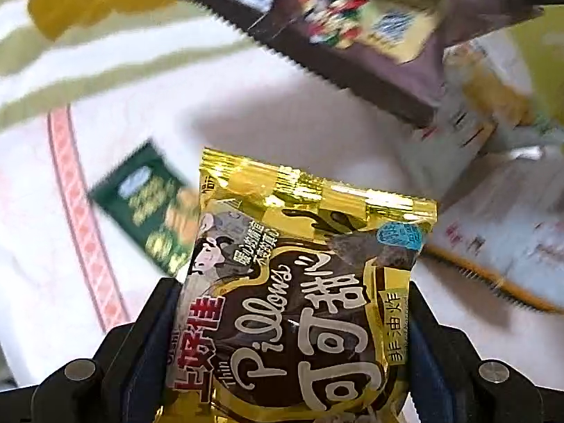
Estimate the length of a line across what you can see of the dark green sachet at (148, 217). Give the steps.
True size: about 4.7 cm
Opposite edges: (127, 237), (187, 184)
Apparent size = sqrt((187 - 127)^2 + (237 - 184)^2) = 80 px
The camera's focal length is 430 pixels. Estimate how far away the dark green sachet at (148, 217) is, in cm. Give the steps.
Distance = focal length * true size / apparent size = 430 * 4.7 / 80 = 25.3 cm
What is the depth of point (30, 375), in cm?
18.6
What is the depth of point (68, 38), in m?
0.47
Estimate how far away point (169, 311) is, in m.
0.10
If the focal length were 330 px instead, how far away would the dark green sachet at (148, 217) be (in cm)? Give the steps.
Distance = focal length * true size / apparent size = 330 * 4.7 / 80 = 19.4 cm
